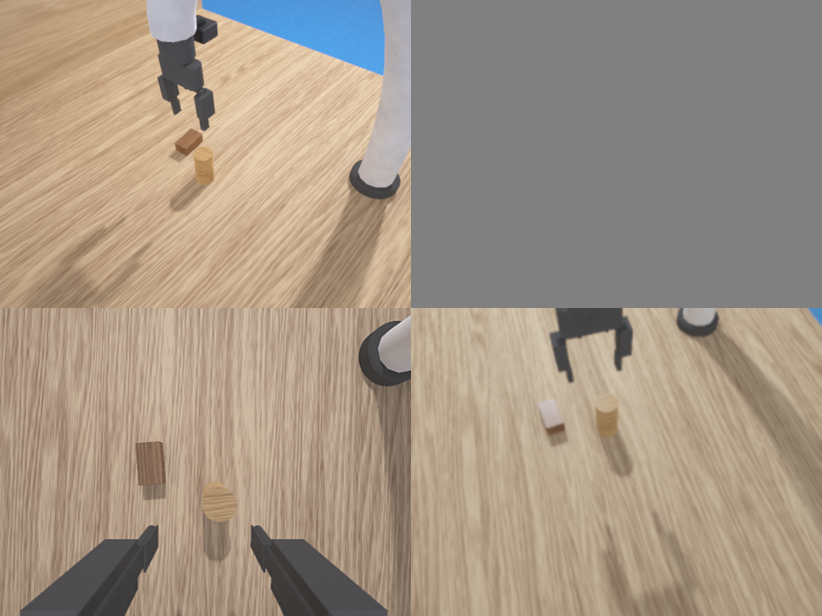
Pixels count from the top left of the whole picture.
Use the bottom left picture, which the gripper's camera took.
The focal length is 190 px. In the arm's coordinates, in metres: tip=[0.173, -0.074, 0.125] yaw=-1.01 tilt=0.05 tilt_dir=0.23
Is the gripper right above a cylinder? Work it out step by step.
Cylinder: pixel (218, 502)
Spot straight below the gripper: (203, 508)
Error right in the picture ≈ 0.017 m
Error up in the picture ≈ 0.007 m
Picture right, in the arm's axes = (cos(yaw), sin(yaw)) = (cos(-1.01), sin(-1.01)) = (0.532, -0.847)
Picture up, in the arm's axes = (-sin(yaw), cos(yaw)) = (0.847, 0.532)
Move = error right * picture right + error up * picture up = 0.017 * (0.532, -0.847) + 0.007 * (0.847, 0.532) = (0.015, -0.011) m
Target = tip + move = (0.173, -0.074) + (0.015, -0.011) = (0.188, -0.085) m
Distance to move = sqrt(0.015^2 + (-0.011)^2) = 0.019 m
Lined up (within 0.02 m)? 0.019 < 0.02, so yes
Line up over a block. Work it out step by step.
Block: pixel (150, 463)
Spot straight below the gripper: (203, 508)
Error right in the picture ≈ -0.072 m
Error up in the picture ≈ 0.051 m
Picture right, in the arm's axes = (cos(yaw), sin(yaw)) = (cos(-1.01), sin(-1.01)) = (0.532, -0.847)
Picture up, in the arm's axes = (-sin(yaw), cos(yaw)) = (0.847, 0.532)
Move = error right * picture right + error up * picture up = -0.072 * (0.532, -0.847) + 0.051 * (0.847, 0.532) = (0.005, 0.088) m
Target = tip + move = (0.173, -0.074) + (0.005, 0.088) = (0.178, 0.014) m
Distance to move = sqrt(0.005^2 + 0.088^2) = 0.088 m
Already lined up (within 0.02 m)? 0.088 >= 0.02, so no
